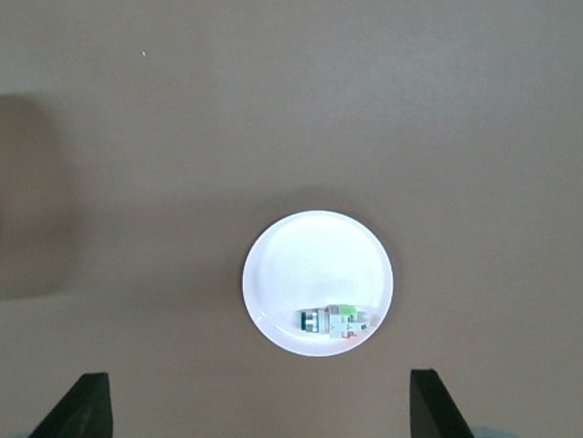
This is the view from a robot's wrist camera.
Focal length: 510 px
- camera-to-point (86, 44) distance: 60.0 centimeters.
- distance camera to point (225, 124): 61.3 centimeters.
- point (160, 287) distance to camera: 65.2 centimeters.
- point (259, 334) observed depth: 65.8 centimeters.
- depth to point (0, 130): 62.3 centimeters.
